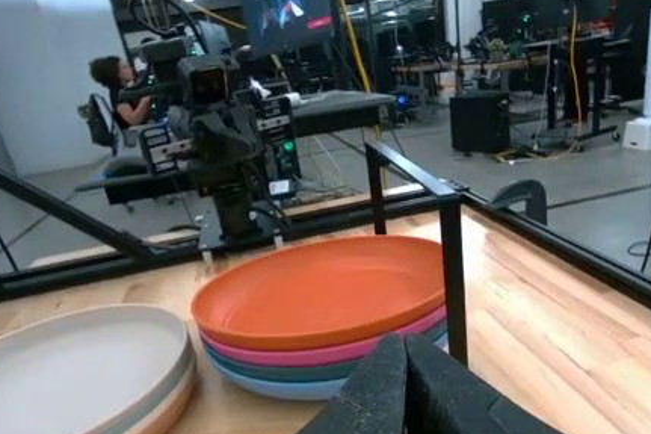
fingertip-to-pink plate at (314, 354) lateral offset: 37 millimeters left
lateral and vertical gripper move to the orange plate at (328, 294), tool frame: 39 millimeters left, 113 millimeters down
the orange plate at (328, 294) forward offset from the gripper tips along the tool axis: 286 millimeters
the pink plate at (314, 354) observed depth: 280 millimeters
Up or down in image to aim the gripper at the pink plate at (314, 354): down
